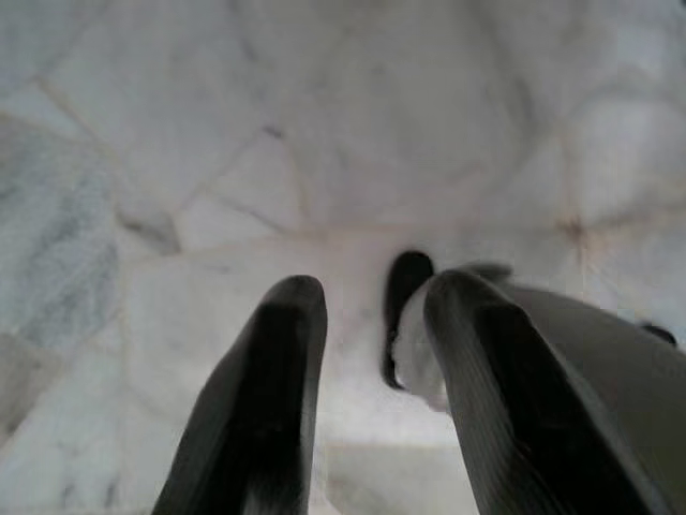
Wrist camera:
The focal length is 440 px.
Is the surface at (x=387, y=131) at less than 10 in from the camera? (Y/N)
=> N.
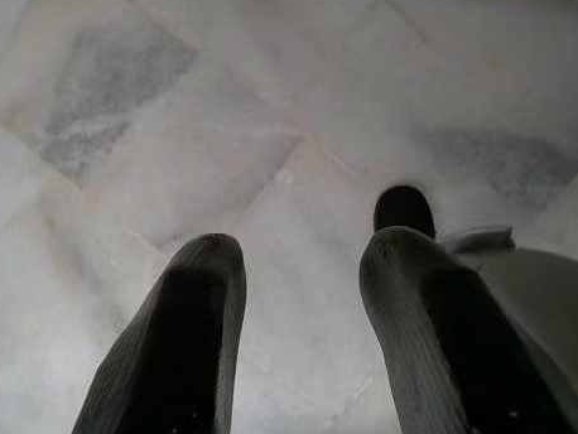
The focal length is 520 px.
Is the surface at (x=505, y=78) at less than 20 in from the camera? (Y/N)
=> N.
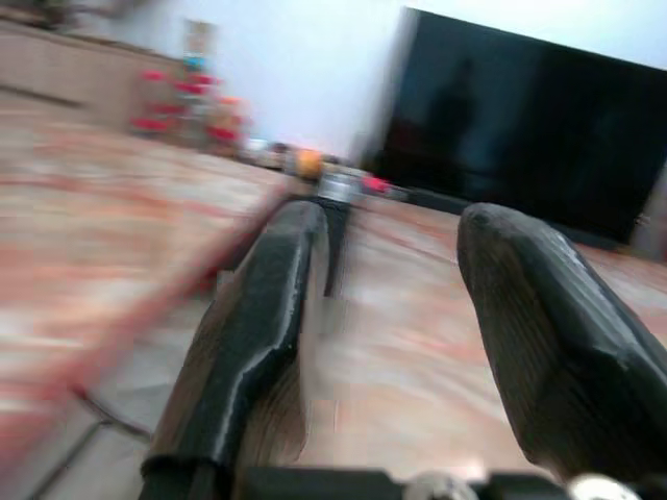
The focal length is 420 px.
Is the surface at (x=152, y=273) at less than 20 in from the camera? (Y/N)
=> Y.
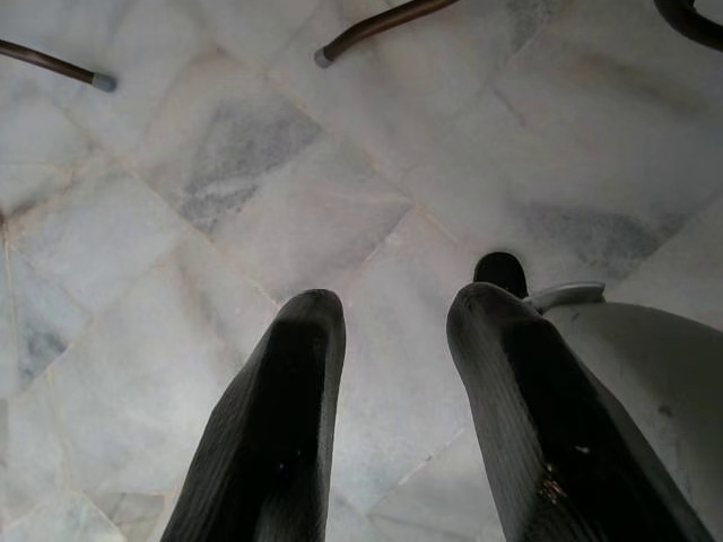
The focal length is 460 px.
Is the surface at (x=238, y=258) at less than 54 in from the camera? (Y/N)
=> Y.
